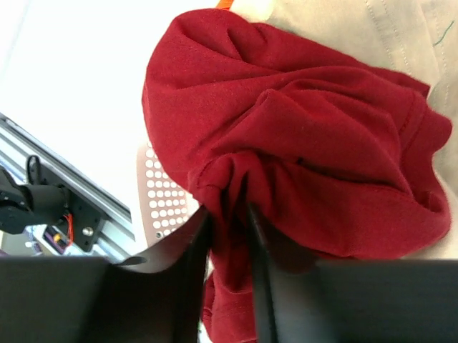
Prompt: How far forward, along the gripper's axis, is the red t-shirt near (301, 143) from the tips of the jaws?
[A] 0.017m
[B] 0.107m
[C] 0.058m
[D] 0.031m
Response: A

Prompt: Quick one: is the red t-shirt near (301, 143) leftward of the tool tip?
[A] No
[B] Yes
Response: A

